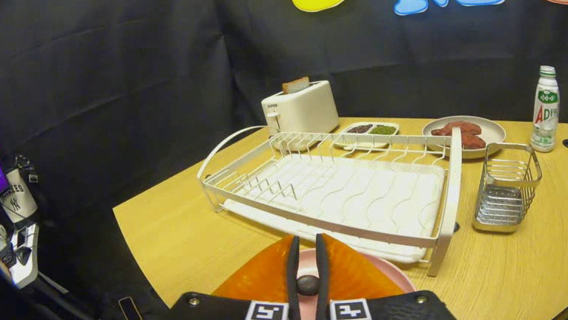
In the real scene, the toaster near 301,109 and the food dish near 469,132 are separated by 431 mm, point to point.
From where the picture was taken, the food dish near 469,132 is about 447 mm away.
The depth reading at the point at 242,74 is 1063 mm.
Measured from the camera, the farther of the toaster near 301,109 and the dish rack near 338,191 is the toaster.
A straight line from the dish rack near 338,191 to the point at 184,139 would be 811 mm long.
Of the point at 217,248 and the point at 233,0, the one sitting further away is the point at 233,0.
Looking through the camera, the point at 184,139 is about 992 mm away.
